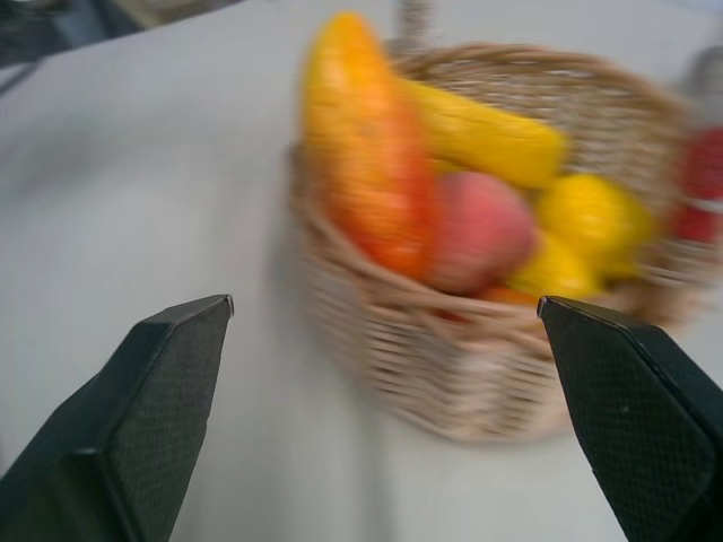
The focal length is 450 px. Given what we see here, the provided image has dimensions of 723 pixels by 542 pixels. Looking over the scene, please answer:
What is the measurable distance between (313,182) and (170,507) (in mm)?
145

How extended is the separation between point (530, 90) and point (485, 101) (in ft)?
0.089

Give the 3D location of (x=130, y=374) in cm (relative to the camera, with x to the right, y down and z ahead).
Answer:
(-3.2, 1.5, 6.3)

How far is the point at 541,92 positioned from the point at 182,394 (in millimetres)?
274

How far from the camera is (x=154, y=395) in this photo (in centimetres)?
6.4

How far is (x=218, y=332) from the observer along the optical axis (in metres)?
0.094

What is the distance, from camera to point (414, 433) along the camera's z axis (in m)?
0.209

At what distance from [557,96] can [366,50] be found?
0.144 meters

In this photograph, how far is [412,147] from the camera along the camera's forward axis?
0.184 meters

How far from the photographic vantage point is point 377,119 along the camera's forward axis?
17.7 cm

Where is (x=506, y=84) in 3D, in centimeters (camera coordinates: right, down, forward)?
(9.3, -11.4, 27.2)

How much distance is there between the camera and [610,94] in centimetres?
25.0

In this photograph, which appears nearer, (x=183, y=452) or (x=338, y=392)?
(x=183, y=452)

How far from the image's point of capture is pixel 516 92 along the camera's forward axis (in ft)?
0.898

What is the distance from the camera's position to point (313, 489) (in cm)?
19.9

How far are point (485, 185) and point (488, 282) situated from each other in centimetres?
4.6

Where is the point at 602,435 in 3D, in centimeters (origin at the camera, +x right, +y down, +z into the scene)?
(4.3, 2.9, 7.6)

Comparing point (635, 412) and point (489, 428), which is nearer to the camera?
point (635, 412)

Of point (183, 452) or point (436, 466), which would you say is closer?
point (183, 452)

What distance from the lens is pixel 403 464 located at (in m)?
0.202

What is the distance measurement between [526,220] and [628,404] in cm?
14.4
